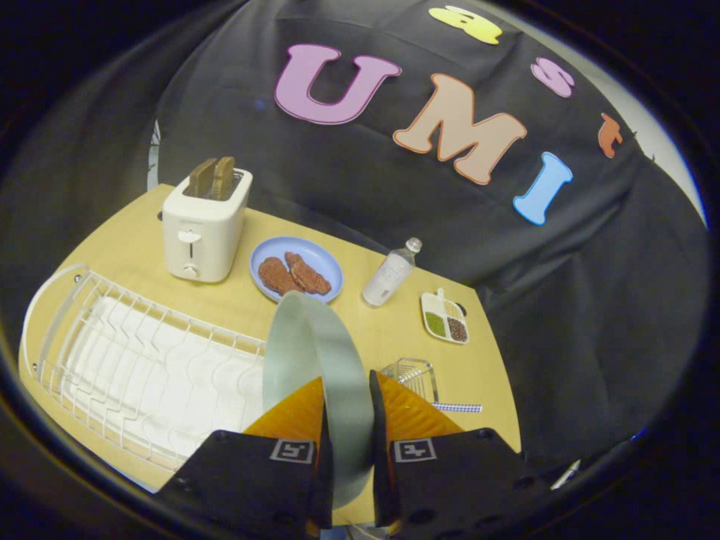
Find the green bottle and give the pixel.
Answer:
green bottle not visible
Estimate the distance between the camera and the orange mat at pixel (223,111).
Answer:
orange mat not visible
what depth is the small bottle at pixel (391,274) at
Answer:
47.4cm
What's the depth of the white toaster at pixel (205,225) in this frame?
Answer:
30.5cm
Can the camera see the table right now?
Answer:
yes
